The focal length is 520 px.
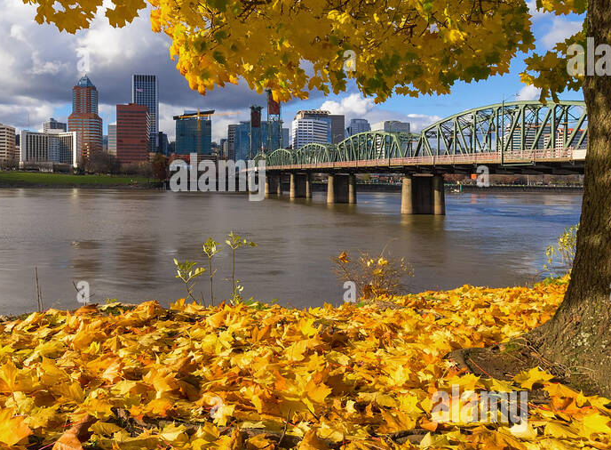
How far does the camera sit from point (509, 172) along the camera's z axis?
52.3 m

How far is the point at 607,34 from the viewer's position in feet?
10.7

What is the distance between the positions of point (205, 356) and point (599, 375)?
214 centimetres

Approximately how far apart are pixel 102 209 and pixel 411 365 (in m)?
56.7

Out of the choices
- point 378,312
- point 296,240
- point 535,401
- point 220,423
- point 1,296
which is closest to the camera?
point 220,423

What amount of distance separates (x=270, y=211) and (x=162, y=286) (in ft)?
153

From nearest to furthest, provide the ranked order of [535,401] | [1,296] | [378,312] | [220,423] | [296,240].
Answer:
[220,423] → [535,401] → [378,312] → [1,296] → [296,240]

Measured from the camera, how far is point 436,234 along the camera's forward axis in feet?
130

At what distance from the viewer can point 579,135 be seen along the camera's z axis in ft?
157

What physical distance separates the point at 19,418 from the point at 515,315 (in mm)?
4163

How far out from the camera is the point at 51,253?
22.3 metres

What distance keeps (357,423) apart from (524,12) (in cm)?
521

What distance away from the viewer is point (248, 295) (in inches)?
551

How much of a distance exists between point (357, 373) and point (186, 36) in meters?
3.39

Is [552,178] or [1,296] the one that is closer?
[1,296]

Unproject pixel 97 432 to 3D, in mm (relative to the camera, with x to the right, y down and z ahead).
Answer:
(-855, 847, 2015)

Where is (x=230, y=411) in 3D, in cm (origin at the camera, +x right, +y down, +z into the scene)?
(-34, 82, 227)

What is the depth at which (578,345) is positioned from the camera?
326 cm

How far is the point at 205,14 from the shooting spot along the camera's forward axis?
4.29m

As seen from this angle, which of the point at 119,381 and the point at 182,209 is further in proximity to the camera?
the point at 182,209

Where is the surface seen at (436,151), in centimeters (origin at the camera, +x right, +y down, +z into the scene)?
(1635, -961, 7204)

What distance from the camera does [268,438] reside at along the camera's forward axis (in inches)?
83.6
